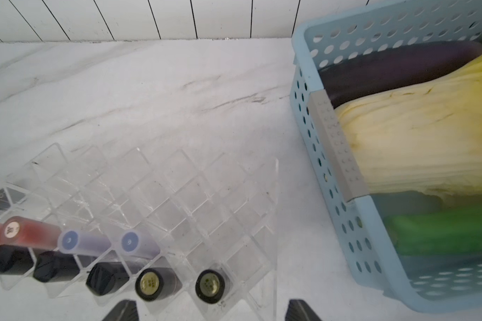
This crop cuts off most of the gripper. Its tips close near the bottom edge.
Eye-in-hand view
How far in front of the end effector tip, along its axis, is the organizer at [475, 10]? around 192mm
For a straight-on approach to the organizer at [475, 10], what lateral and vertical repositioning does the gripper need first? right 236mm and up 119mm
